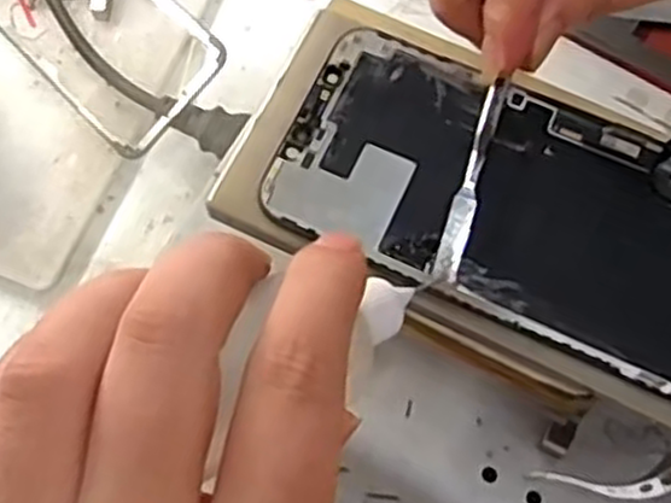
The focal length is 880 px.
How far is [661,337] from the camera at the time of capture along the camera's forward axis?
232mm

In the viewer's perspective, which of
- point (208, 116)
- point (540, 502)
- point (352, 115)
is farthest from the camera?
point (208, 116)

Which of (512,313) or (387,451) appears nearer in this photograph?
(512,313)

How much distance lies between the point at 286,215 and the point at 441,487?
4.27 inches

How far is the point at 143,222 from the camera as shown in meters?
0.398

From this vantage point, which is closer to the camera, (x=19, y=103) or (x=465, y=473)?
(x=465, y=473)

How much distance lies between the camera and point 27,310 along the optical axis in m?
0.379

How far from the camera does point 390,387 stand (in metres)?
0.291

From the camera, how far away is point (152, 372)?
156 millimetres

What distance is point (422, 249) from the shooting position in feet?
0.776

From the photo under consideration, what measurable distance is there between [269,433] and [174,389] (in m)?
0.019

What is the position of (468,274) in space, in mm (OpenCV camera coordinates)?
(35, 6, 234)

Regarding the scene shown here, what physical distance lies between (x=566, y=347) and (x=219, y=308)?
102 mm

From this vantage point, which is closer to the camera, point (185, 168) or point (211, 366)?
point (211, 366)

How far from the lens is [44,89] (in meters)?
0.411

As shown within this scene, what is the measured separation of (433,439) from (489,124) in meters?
0.104

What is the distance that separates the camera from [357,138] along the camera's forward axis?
24.8cm

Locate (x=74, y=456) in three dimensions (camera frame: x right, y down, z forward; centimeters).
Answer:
(-4.6, 3.6, 15.3)

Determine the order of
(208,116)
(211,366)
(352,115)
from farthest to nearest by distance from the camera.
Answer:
(208,116) > (352,115) > (211,366)

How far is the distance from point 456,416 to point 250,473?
146 mm

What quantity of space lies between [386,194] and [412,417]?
0.084 meters

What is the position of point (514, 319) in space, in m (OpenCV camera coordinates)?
(0.046, 0.017, 0.232)

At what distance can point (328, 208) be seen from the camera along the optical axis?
240 mm
